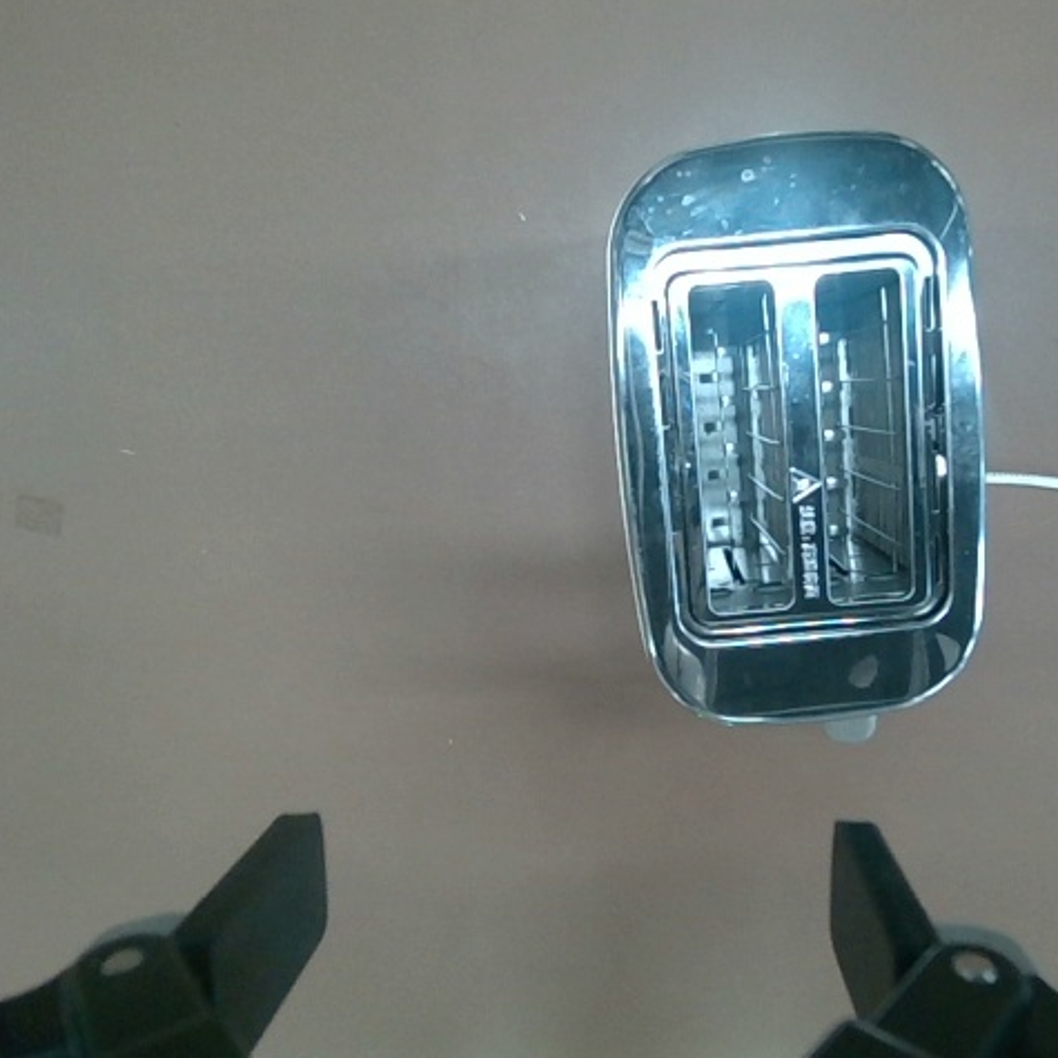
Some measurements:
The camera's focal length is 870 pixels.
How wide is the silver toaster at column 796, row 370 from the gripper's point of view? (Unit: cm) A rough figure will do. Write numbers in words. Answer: Fifteen centimetres.
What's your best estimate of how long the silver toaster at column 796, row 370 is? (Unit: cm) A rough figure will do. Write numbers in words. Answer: Twenty-five centimetres.
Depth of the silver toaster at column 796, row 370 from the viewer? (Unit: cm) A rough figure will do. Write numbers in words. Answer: Thirty-six centimetres.
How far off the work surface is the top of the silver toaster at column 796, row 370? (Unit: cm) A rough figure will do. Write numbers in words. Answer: Nineteen centimetres.
